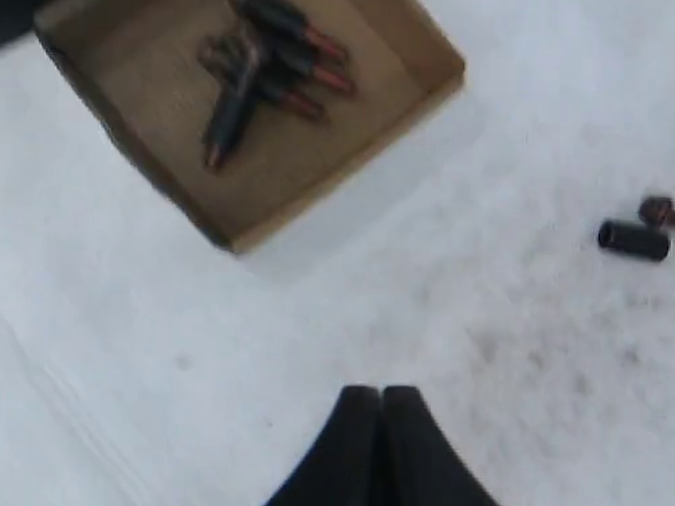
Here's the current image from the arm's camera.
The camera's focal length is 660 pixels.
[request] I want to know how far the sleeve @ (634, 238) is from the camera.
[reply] roughly 364 millimetres
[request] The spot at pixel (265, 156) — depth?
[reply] roughly 364 millimetres
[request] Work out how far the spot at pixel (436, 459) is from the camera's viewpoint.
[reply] roughly 88 millimetres
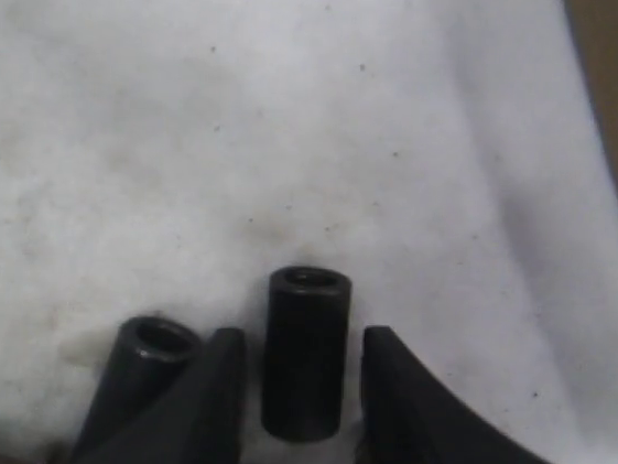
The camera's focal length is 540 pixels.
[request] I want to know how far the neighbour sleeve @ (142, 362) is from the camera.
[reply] roughly 106 millimetres
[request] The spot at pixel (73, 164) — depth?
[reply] roughly 110 millimetres
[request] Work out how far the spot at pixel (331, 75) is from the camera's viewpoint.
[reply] roughly 115 millimetres
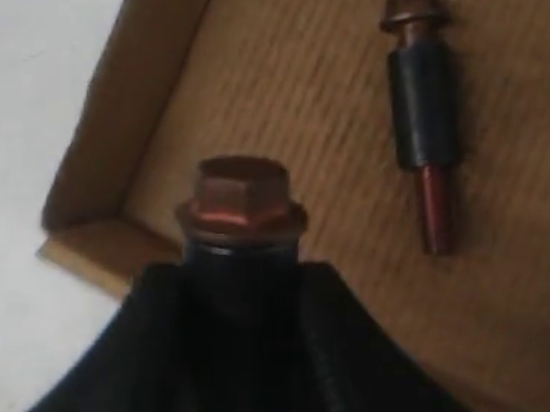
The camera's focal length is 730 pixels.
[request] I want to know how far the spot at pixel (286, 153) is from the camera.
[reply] roughly 230 millimetres
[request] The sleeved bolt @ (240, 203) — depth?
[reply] roughly 107 millimetres
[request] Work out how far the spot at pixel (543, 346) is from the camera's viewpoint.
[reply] roughly 213 millimetres
